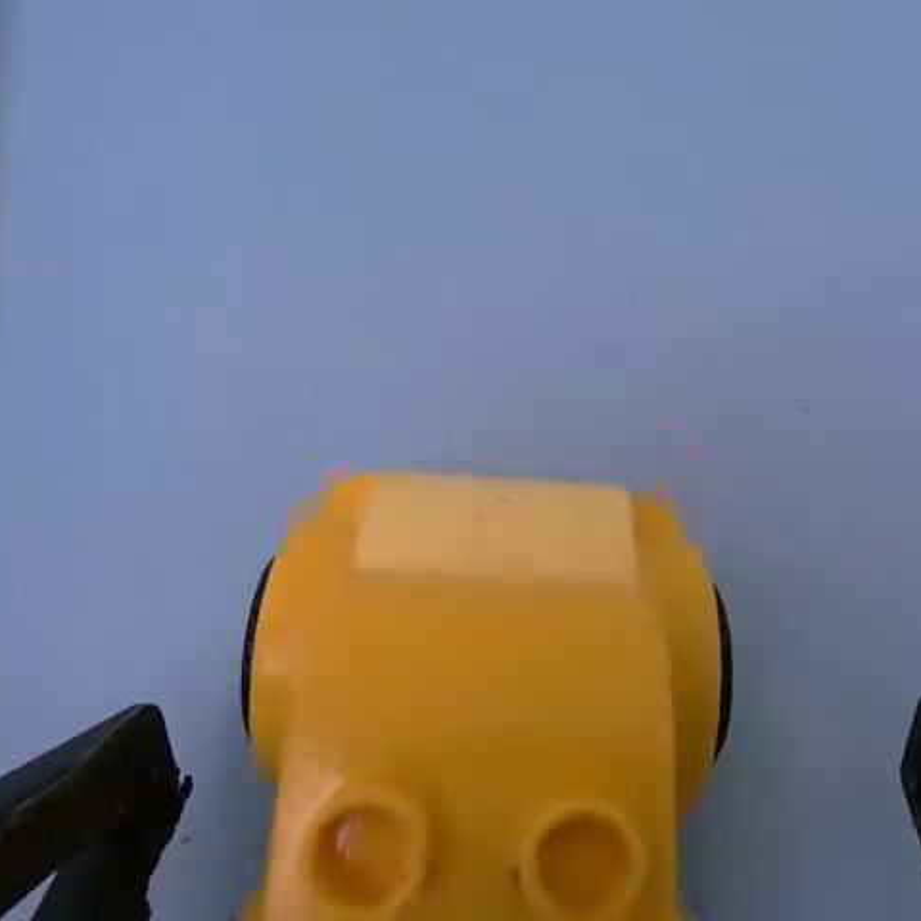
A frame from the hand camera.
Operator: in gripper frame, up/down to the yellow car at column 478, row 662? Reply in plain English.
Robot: Around 0.023 meters up, I think.
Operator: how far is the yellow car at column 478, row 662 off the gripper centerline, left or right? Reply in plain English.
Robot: Probably 0.006 meters to the left.
